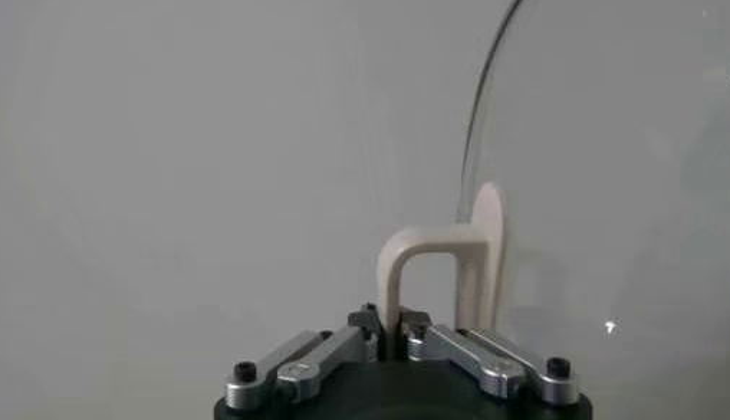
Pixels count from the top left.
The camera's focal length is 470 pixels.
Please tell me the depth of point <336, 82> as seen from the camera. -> about 0.547m
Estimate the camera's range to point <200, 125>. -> about 0.605m
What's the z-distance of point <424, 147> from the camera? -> about 0.553m
